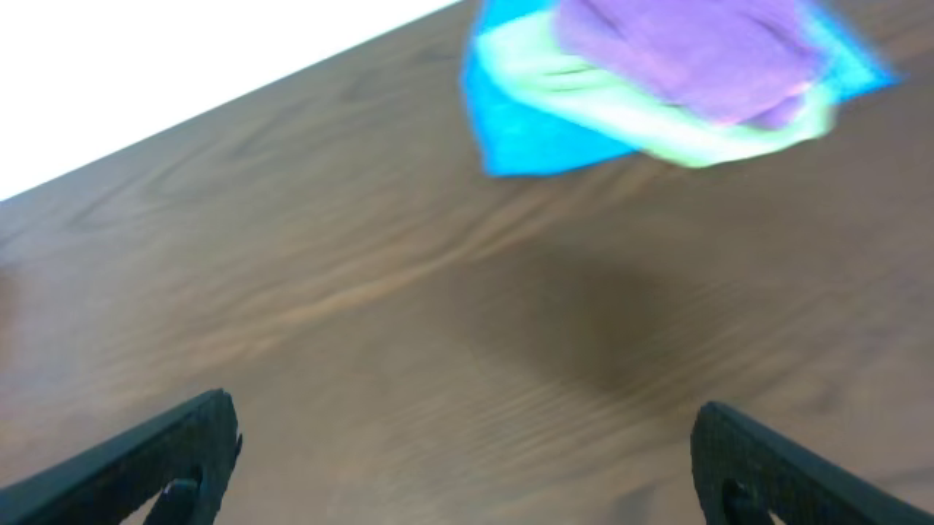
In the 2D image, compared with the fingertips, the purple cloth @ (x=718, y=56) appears higher.
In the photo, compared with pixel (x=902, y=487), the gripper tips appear higher.
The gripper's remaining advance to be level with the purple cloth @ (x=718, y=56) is 31.0 cm.
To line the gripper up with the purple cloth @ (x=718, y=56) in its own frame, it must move 6.5 cm up.
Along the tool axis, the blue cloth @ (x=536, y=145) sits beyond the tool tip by 32.6 cm.
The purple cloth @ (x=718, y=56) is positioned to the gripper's right.
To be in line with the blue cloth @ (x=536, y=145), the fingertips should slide 5.9 cm to the right.
